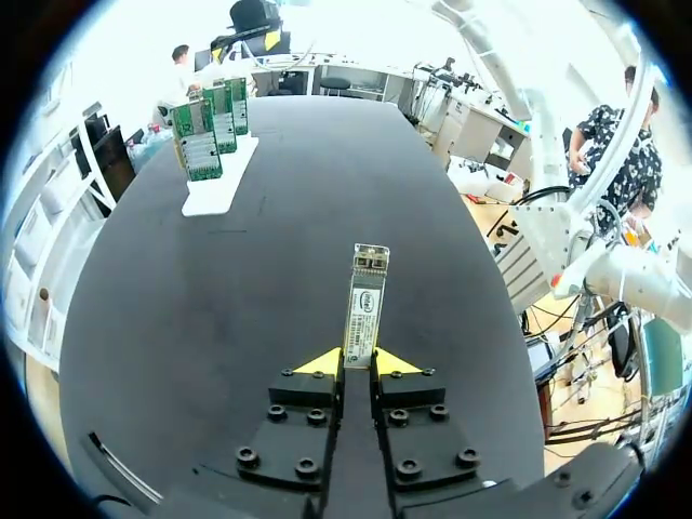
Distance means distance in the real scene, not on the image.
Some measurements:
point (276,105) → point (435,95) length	227.3 cm
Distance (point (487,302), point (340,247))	19.8 cm
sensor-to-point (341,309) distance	22.0 cm
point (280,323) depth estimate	20.1 cm
